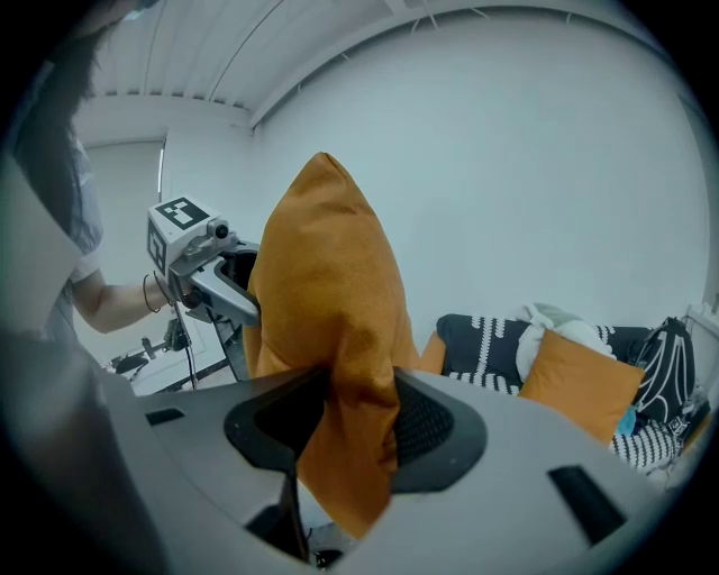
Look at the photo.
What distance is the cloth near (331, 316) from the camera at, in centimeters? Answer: around 9.1 centimeters
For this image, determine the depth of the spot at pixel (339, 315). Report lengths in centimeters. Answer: around 9.0 centimeters
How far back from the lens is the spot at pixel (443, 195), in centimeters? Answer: around 78.7 centimeters
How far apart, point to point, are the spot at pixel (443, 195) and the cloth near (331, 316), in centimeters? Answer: around 96.7 centimeters
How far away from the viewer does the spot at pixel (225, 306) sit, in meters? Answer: around 0.134 meters
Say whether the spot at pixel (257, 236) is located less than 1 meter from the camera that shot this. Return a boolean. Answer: false
